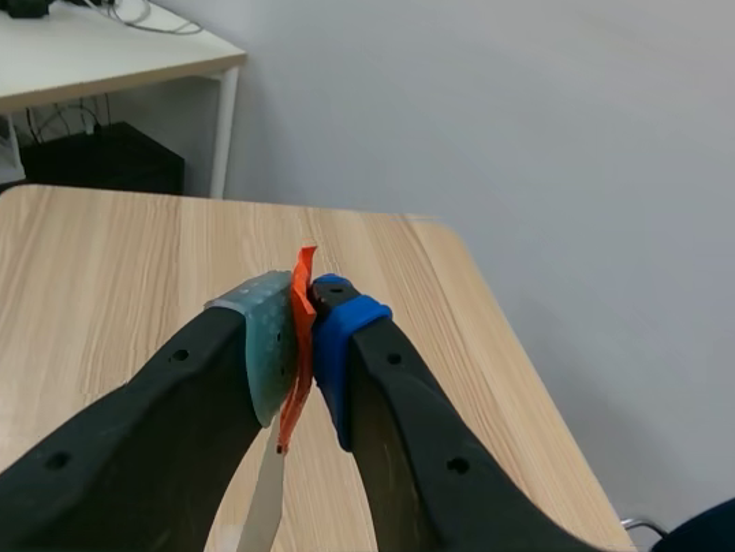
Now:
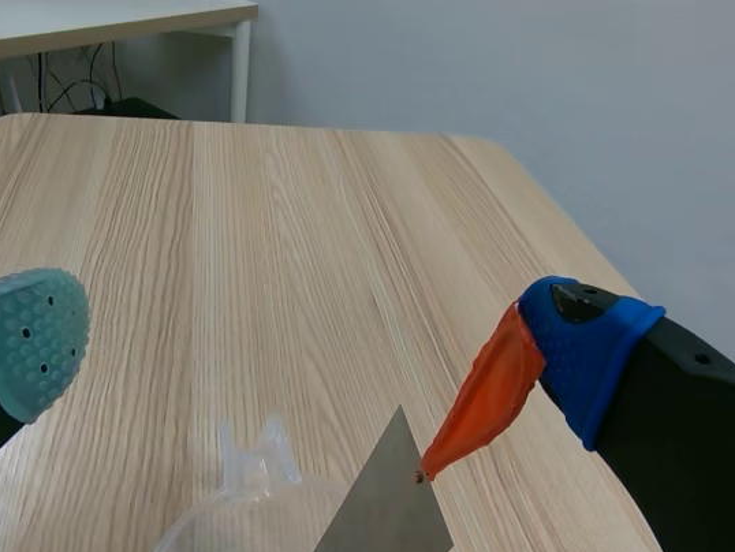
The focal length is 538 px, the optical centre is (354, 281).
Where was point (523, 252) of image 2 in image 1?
[455, 343]
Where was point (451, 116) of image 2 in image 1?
[416, 179]
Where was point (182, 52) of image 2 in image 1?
[172, 85]
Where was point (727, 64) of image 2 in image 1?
[651, 174]
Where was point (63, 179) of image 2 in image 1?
[66, 260]
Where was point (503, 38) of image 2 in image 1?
[466, 120]
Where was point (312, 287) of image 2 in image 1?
hidden
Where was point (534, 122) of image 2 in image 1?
[489, 195]
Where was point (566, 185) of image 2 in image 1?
[512, 253]
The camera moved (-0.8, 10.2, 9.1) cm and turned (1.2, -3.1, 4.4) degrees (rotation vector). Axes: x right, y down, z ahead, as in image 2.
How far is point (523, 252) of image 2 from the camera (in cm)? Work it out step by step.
Match in image 1: (455, 343)
Lens distortion: small
With the camera's turn undone = (455, 343) rotated by (-1.2, 3.1, -4.4) degrees = (491, 346)
Disparity in y = 346 - 252 = 94 px
Pixels from centre = 346 - 281 = 65 px
Depth = (focal length × move down - pixels from centre × move ahead) / disparity = (538 × 10.2 - 65 × 9.1) / 94 = (5487.6 - 591.5) / 94 = 4896.1 / 94 = 52.1 cm
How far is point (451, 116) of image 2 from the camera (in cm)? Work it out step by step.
Match in image 1: (416, 179)
Lens distortion: small
With the camera's turn undone = (416, 179) rotated by (-1.2, 3.1, -4.4) degrees = (438, 184)
Disparity in y = 184 - 116 = 68 px
Pixels from centre = 184 - 281 = -97 px
Depth = (focal length × move down - pixels from centre × move ahead) / disparity = (538 × 10.2 - (-97) × 9.1) / 68 = (5487.6 - (-882.7)) / 68 = 6370.3 / 68 = 93.7 cm
